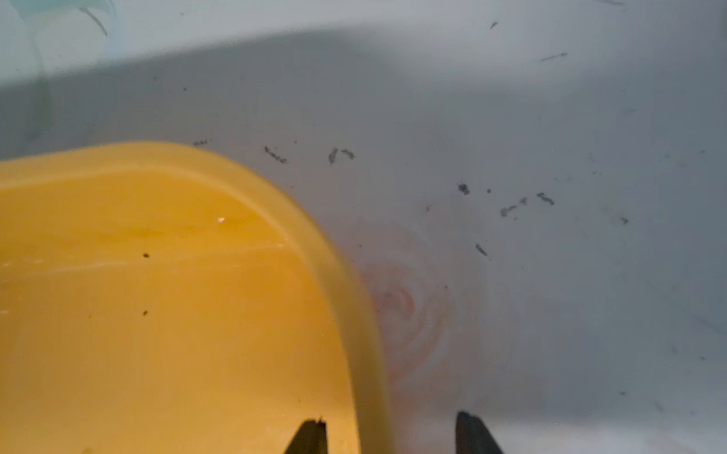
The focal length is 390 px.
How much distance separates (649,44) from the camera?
12.6 cm

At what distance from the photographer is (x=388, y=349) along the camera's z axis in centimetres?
13.5

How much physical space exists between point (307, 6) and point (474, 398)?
14.7 centimetres

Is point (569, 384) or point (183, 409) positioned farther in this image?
point (183, 409)

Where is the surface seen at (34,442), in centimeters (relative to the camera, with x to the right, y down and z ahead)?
(-12.4, 7.6, 15.6)

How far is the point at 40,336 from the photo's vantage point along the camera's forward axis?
158mm

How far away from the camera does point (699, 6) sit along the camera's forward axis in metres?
0.123

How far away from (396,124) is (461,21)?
0.139ft

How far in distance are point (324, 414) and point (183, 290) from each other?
66 mm

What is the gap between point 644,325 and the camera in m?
0.121

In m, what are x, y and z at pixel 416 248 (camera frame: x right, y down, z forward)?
(0.019, 0.007, 0.136)

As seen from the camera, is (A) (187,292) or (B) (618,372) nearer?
(B) (618,372)

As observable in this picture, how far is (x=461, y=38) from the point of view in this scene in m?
0.138

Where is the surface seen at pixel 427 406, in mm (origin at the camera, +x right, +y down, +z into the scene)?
(22, 56, 132)

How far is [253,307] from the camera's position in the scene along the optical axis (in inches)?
5.59

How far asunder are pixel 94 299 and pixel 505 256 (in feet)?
0.502

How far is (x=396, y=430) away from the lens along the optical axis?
0.436 ft

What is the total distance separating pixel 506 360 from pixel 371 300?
4.8cm

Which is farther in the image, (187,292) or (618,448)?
(187,292)

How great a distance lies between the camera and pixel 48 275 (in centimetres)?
15.9

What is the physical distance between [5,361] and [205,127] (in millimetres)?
115
